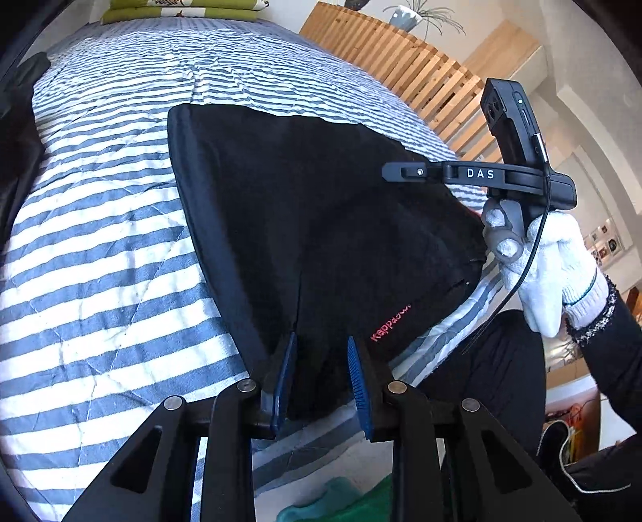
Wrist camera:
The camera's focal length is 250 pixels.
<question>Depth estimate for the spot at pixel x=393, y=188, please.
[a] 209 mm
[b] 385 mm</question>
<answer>a</answer>
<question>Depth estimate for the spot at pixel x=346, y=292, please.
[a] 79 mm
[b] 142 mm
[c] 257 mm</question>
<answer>b</answer>
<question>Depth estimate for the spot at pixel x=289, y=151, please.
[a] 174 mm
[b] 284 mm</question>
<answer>a</answer>
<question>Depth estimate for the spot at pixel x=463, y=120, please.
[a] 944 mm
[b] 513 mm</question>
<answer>b</answer>
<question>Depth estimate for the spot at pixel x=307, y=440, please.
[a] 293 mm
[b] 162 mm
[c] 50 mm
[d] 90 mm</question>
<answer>d</answer>
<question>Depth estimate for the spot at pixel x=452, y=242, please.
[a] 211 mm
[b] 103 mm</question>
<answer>a</answer>
